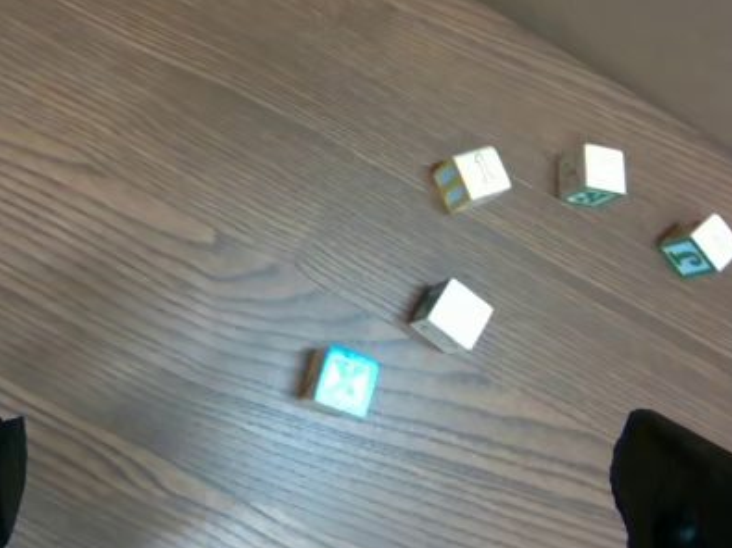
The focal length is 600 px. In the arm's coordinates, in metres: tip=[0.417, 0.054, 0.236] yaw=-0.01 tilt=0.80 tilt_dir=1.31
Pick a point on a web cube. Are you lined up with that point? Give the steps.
Web cube: pixel (699, 247)
Spot straight below the gripper: (180, 427)
Offset right in the image ≈ 0.332 m
Offset up in the image ≈ 0.117 m
Image right, in the arm's axes = (cos(yaw), sin(yaw)) = (cos(-0.01), sin(-0.01)) = (1.000, -0.010)
Image up, in the arm's axes = (-sin(yaw), cos(yaw)) = (0.010, 1.000)
Move = offset right × image right + offset up × image up = 0.332 × (1.000, -0.010) + 0.117 × (0.010, 1.000) = (0.333, 0.114) m
Goal = tip + move = (0.417, 0.054) + (0.333, 0.114) = (0.750, 0.168) m
Distance to move = √(0.333² + 0.114²) = 0.352 m
Lined up (within 0.02 m)? 0.352 ≥ 0.02, so no
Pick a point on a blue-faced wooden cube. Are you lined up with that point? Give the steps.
Blue-faced wooden cube: pixel (341, 376)
Spot straight below the gripper: (180, 427)
Offset right in the image ≈ 0.080 m
Offset up in the image ≈ 0.027 m
Image right, in the arm's axes = (cos(yaw), sin(yaw)) = (cos(-0.01), sin(-0.01)) = (1.000, -0.010)
Image up, in the arm's axes = (-sin(yaw), cos(yaw)) = (0.010, 1.000)
Move = offset right × image right + offset up × image up = 0.080 × (1.000, -0.010) + 0.027 × (0.010, 1.000) = (0.080, 0.026) m
Goal = tip + move = (0.417, 0.054) + (0.080, 0.026) = (0.497, 0.080) m
Distance to move = √(0.080² + 0.026²) = 0.084 m
Lined up (within 0.02 m)? 0.084 ≥ 0.02, so no
